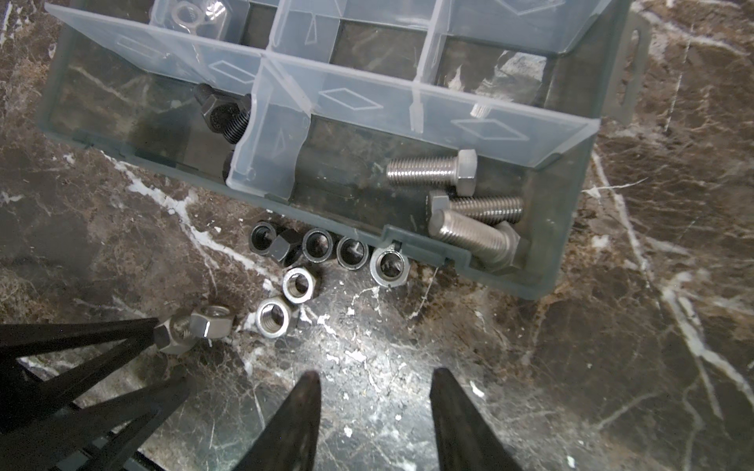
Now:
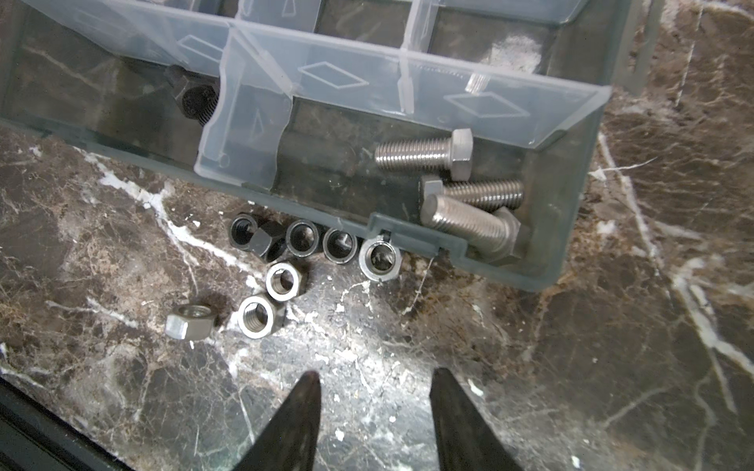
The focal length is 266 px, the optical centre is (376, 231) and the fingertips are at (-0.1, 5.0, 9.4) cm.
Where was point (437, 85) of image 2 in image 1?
[445, 111]
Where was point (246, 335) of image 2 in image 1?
[262, 335]
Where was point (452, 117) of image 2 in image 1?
[458, 138]
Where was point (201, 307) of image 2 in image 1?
[221, 307]
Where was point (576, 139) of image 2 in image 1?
[572, 160]
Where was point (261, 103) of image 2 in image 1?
[284, 122]
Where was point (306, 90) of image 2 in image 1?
[323, 109]
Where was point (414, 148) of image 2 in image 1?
[422, 165]
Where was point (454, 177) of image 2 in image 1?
[460, 193]
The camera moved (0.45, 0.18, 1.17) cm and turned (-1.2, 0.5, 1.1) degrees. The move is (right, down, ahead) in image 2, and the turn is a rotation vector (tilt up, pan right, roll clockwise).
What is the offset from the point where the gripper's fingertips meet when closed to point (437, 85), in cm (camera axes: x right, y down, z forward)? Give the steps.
Match in image 1: (445, 111)
Lens distortion: small
Corrected for the turn = (445, 111) rotated by (1.2, -0.5, -1.1) degrees = (441, 103)
Disparity in y = 103 - 85 = 18 px
Pixels from centre = 103 - 231 = -128 px
Depth = (focal length * move down - pixels from centre * move ahead) / disparity = (266 * 0.18 - (-128) * 1.17) / 18 = (47.88 - (-149.76)) / 18 = 197.64 / 18 = 11.0 cm
Right of the camera: about 2.5 cm
Down from the camera: about -5.7 cm
From the fingertips = (right, down, depth) - fingertips = (2.5, -5.7, 11.0) - (-0.1, 5.0, 9.4) = (2.6, -10.7, 1.6) cm
Is that point where the fingertips would close? no
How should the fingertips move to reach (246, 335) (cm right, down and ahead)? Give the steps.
Match in image 1: (262, 335)
Lens distortion: small
Corrected for the turn = (262, 335) rotated by (1.2, -0.5, -1.1) degrees = (262, 331)
Disparity in x = 262 - 246 = 16 px
Pixels from centre = 262 - 376 = -114 px
Depth = (focal length * move right - pixels from centre * move ahead) / disparity = (266 * 0.45 - (-114) * 1.17) / 16 = (119.7 - (-133.38)) / 16 = 253.08 / 16 = 15.8 cm
Right of the camera: about -7.7 cm
Down from the camera: about 5.8 cm
From the fingertips = (right, down, depth) - fingertips = (-7.7, 5.8, 15.8) - (-0.1, 5.0, 9.4) = (-7.6, 0.8, 6.4) cm
Is that point where the fingertips would close? no
